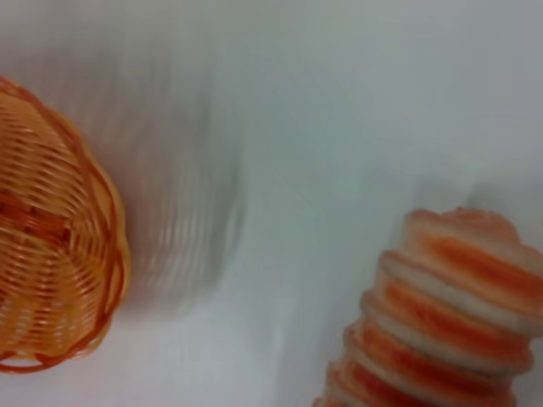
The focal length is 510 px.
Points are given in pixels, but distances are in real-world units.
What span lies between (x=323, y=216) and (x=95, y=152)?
12.5 cm

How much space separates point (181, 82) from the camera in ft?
0.807

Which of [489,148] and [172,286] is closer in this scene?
[489,148]

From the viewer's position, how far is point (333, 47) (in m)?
0.220

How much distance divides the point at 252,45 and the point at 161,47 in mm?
48

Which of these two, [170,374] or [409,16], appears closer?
[409,16]

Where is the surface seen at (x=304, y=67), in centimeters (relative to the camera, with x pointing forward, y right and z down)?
(22.5, 1.2, -6.0)

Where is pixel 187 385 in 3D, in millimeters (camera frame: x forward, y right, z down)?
(245, -42, 86)

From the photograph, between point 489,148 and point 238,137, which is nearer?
point 489,148

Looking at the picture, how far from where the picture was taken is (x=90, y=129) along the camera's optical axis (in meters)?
0.265

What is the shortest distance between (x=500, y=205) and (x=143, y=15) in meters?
0.185

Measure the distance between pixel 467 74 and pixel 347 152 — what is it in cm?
5.5

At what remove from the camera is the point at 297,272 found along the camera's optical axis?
225 mm

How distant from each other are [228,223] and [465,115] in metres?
0.111

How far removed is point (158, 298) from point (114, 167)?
0.069 meters

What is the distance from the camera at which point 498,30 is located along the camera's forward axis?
19.7 cm

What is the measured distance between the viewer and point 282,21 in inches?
8.98

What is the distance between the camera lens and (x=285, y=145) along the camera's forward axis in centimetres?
22.7

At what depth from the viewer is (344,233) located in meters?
0.218

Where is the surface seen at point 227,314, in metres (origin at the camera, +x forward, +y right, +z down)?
(0.238, -0.023, 0.051)

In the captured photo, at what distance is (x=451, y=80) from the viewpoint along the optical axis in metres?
0.203
